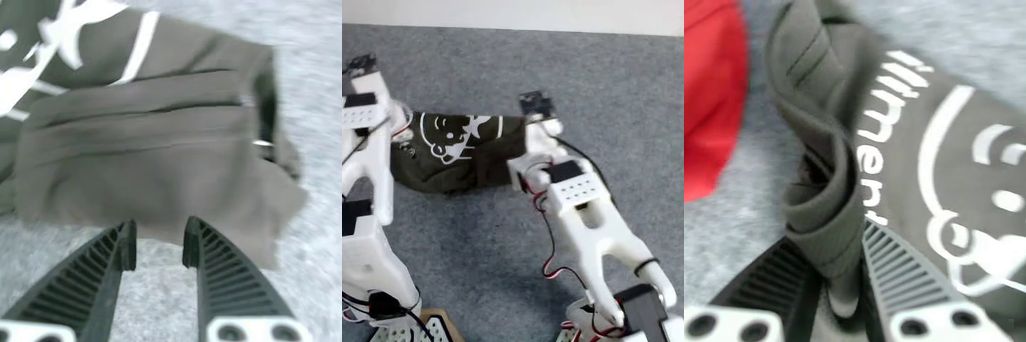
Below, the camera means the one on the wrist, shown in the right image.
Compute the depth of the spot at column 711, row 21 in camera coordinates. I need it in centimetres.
The spot at column 711, row 21 sits about 14.1 centimetres away.

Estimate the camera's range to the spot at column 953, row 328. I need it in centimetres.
7.2 centimetres, roughly.

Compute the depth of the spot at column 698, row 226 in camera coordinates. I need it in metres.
I'd say 0.159 metres.

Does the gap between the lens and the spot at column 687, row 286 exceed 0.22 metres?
no

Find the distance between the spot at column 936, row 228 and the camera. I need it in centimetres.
14.4 centimetres, roughly.

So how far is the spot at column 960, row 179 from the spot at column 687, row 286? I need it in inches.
Approximately 5.4 inches.

